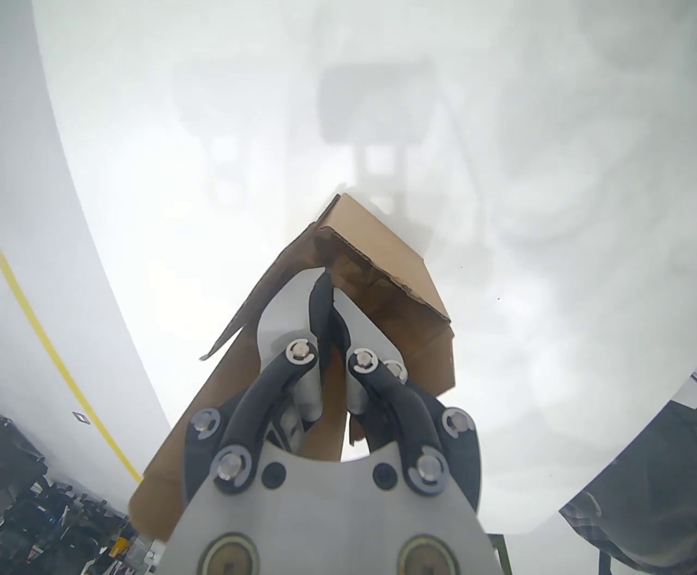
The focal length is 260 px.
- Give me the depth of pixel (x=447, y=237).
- 193 millimetres.
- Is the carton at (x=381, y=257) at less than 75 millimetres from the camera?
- No.
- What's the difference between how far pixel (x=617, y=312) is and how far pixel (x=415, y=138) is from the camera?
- 41 millimetres.
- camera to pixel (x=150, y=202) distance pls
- 206 millimetres.
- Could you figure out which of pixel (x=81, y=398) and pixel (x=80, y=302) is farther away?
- Pixel (x=81, y=398).
